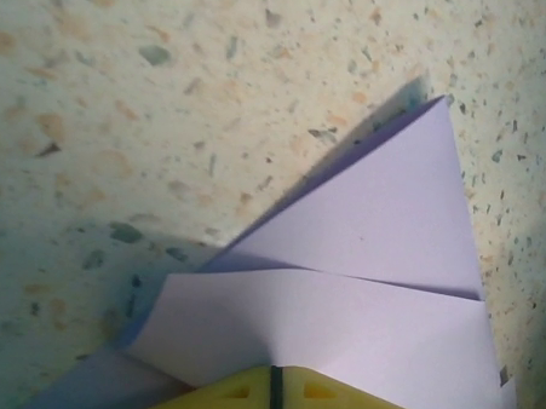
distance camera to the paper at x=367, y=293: 10.2 cm.
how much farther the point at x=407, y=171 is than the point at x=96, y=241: 3.2 cm.
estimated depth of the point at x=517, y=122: 12.5 cm.
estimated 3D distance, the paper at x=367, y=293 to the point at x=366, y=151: 3.1 cm.
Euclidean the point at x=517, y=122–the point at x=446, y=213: 3.6 cm.
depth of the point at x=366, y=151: 9.4 cm.
